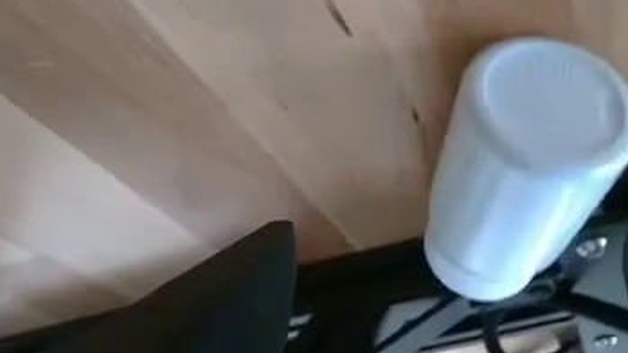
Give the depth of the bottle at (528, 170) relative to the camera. 0.118 m
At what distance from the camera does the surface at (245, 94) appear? 0.154 m
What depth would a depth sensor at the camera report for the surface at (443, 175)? 0.147 m
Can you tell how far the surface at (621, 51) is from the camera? 0.140 m
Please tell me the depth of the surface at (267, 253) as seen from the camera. 0.094 m
